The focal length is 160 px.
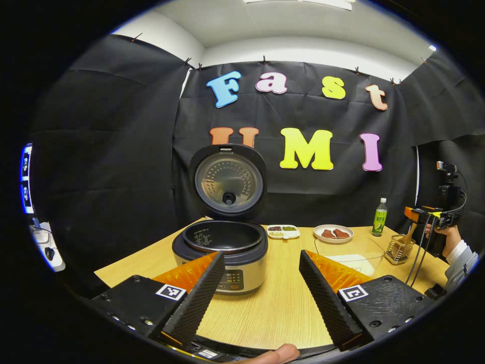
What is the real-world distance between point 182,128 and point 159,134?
18.0cm

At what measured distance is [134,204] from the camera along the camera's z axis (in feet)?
2.613

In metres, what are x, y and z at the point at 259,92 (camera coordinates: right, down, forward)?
(0.094, -0.715, 0.966)

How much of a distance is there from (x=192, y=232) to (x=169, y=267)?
16.2 cm

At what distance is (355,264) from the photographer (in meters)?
0.319

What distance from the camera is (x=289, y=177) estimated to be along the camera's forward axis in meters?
0.968

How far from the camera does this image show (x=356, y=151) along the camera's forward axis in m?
0.846

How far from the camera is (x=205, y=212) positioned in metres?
0.489

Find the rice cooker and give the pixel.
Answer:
[221, 247]

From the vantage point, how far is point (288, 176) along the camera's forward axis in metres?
0.969

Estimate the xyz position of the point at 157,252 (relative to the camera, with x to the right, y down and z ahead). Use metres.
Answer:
(-0.315, 0.275, 0.463)

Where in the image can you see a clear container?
(351,252)

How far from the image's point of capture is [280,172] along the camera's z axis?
3.212 ft

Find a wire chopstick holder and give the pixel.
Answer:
(400, 248)

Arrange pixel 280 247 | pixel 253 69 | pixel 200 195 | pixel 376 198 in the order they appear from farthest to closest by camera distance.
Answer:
pixel 253 69, pixel 376 198, pixel 280 247, pixel 200 195

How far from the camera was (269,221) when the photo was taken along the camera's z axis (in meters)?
0.993

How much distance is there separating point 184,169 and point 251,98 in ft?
2.336

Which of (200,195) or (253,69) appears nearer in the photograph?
(200,195)

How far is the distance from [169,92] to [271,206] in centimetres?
115.3

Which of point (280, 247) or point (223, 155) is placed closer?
point (223, 155)

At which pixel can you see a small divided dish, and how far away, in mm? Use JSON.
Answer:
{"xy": [283, 231], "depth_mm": 731}
